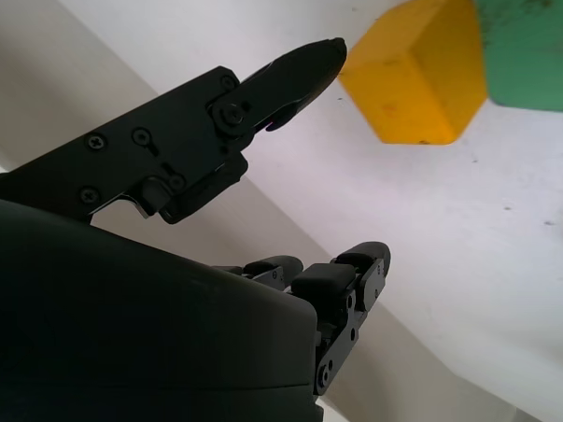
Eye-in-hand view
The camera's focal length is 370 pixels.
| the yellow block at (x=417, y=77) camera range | 14.7 cm |
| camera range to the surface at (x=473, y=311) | 47.0 cm |
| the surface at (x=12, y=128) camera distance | 66.4 cm |
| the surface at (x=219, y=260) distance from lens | 77.7 cm |
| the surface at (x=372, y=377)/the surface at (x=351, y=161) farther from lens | The surface at (x=372, y=377) |
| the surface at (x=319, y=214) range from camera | 59.2 cm |
